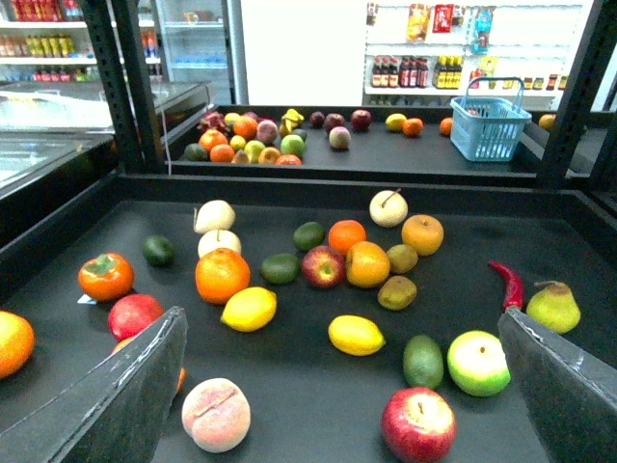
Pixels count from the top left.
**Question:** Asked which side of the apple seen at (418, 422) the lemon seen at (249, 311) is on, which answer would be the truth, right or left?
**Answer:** left

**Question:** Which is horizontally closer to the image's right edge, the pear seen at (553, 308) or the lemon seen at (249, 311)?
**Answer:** the pear

